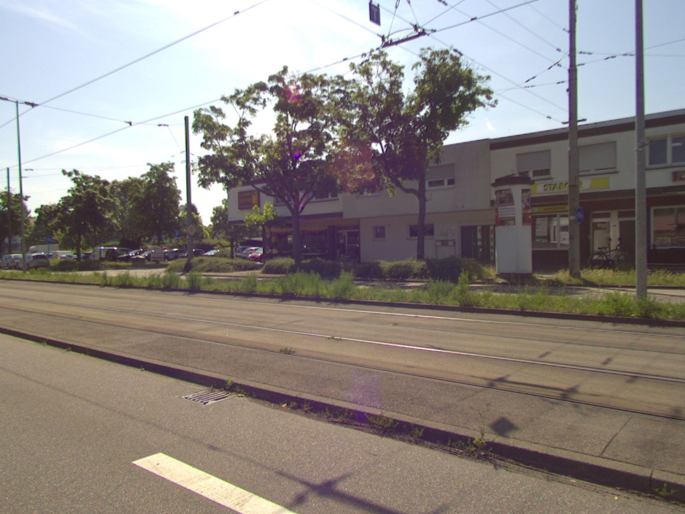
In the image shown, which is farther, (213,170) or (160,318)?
(213,170)

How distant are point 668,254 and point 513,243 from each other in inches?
370

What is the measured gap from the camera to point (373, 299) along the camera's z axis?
42.0 feet

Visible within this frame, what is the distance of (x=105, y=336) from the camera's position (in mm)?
8872

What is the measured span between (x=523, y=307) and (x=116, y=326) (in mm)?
8430

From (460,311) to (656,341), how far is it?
13.1ft

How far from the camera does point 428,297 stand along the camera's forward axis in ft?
41.1

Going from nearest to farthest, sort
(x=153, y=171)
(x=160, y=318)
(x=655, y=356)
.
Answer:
1. (x=655, y=356)
2. (x=160, y=318)
3. (x=153, y=171)

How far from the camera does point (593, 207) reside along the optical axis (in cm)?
2760

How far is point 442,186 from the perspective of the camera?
30406 mm

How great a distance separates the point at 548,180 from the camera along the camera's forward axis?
2693cm

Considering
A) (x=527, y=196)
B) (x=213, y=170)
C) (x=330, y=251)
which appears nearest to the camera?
(x=527, y=196)

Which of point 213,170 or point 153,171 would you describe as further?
point 153,171

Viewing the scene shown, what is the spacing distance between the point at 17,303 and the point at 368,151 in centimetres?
1495

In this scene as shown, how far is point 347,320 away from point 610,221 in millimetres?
22587

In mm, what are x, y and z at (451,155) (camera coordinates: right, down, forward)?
(6228, -5705, 29828)

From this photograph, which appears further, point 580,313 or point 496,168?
point 496,168

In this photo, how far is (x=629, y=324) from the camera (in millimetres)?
9224

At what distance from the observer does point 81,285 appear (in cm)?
2160

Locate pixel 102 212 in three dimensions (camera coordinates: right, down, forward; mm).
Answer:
(-21243, -3812, 43128)

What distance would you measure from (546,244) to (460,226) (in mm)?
5128

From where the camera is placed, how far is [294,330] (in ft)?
30.6

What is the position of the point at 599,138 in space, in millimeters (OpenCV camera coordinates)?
(12296, -5532, 25484)
